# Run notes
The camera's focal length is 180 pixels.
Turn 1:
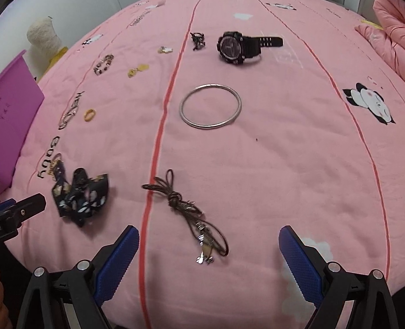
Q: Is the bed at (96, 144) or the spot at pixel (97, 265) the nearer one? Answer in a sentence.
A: The spot at pixel (97, 265) is closer.
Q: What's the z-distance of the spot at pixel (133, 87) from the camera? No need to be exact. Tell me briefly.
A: Approximately 25 centimeters.
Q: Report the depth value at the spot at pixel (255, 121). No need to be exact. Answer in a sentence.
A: It's roughly 18 centimeters from the lens.
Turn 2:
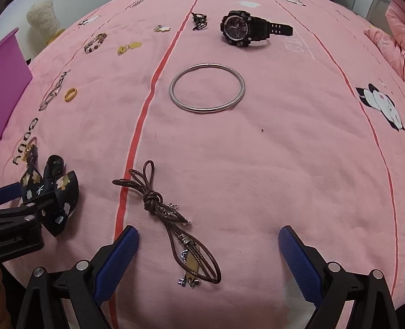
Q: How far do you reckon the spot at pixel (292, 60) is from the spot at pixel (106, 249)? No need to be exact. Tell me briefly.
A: Somewhere around 27 centimeters.
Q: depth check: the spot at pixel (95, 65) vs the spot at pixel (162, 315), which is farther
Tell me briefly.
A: The spot at pixel (95, 65), I'd say.
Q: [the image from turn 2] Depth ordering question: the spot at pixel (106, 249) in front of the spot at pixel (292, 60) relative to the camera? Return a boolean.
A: true
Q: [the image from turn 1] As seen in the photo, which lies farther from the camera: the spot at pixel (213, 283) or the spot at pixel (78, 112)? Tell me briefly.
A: Probably the spot at pixel (78, 112).
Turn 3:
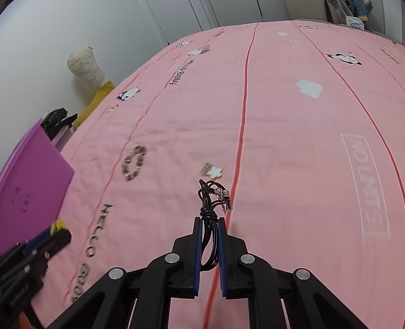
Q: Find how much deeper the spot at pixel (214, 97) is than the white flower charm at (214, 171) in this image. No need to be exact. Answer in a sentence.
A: The spot at pixel (214, 97) sits 12 centimeters further back.
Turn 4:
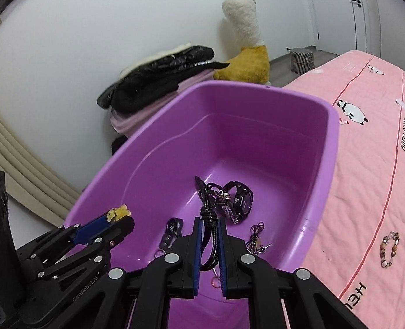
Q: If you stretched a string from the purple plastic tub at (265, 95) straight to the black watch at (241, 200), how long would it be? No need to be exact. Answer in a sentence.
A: I'd say 17 centimeters.
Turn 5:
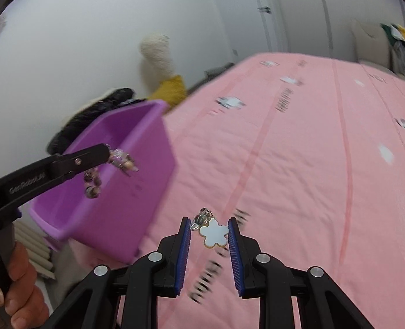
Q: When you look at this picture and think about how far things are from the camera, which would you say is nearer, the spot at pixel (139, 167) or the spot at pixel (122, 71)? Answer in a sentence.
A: That would be the spot at pixel (139, 167).
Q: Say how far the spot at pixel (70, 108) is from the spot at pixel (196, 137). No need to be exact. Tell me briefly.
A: About 134 centimeters apart.
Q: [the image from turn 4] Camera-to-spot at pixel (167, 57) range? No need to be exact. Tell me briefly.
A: Estimated at 95 centimeters.
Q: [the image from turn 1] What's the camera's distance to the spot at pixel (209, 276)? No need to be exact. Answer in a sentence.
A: It's 12 centimeters away.
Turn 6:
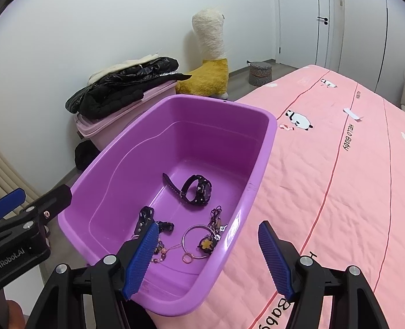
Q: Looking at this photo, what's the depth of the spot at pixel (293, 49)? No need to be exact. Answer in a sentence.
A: That's 216 centimeters.
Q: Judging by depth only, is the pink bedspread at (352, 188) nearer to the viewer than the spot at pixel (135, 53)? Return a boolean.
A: true
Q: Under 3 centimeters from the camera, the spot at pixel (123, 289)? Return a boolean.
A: false
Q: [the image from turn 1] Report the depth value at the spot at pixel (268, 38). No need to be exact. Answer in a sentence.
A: The spot at pixel (268, 38) sits about 25 centimeters away.
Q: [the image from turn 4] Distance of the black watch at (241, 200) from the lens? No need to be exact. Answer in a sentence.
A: It's roughly 28 centimeters from the lens.
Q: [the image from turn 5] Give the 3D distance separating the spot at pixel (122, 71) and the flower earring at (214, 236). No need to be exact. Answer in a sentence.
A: That's roughly 188 centimeters.
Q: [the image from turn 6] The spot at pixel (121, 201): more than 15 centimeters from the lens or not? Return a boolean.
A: true
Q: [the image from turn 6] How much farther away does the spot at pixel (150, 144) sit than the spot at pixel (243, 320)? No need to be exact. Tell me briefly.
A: Looks like 15 centimeters.
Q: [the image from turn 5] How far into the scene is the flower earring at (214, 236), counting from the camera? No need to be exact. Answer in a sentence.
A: That's 11 centimeters.
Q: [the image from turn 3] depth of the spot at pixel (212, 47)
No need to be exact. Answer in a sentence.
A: It's about 67 centimeters away.
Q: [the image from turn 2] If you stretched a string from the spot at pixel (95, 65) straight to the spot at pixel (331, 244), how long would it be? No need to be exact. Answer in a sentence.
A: They're about 36 centimeters apart.
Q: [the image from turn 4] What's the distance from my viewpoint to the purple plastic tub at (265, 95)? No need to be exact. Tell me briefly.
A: Looks like 25 centimeters.
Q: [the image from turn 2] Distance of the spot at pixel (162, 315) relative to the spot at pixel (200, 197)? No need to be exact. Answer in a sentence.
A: They're about 9 centimeters apart.
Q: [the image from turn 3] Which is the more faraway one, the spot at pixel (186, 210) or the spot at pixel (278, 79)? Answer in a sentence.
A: The spot at pixel (278, 79) is deeper.
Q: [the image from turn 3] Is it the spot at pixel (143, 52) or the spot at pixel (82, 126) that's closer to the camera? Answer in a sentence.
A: The closer one is the spot at pixel (82, 126).
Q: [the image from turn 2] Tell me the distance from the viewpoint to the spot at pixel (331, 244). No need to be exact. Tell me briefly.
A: Around 9 centimeters.
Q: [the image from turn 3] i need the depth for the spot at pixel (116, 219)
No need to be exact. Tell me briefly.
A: Looks like 25 centimeters.
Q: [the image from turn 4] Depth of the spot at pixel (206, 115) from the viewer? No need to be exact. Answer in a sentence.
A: The camera is 34 centimeters from the spot at pixel (206, 115).
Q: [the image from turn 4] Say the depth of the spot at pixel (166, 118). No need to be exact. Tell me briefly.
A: About 28 centimeters from the camera.
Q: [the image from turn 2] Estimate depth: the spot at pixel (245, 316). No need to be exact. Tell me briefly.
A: Roughly 8 centimeters from the viewpoint.
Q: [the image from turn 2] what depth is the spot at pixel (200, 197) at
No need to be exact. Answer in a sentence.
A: That's 11 centimeters.
